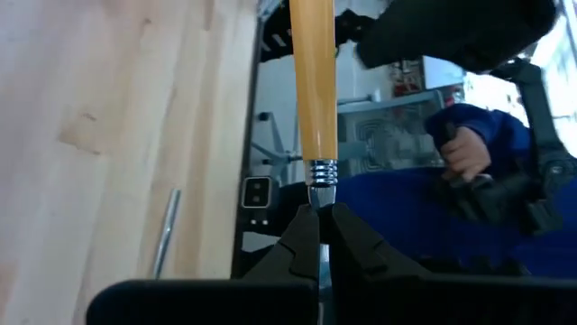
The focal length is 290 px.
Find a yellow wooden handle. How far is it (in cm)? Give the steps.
Pixel: (314, 81)
Endpoints: (295, 81), (335, 80)
Size in pixels = √((335 - 295)² + (81 - 80)²) = 40 px
Real size ≈ 1.5 cm
Depth = focal length × real size / size in pixels = 290 × 1.5 / 40 = 10.9 cm
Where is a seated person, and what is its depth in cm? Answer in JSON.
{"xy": [469, 148], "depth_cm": 49.5}
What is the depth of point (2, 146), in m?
0.198
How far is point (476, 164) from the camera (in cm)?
48.5
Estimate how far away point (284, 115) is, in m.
2.296
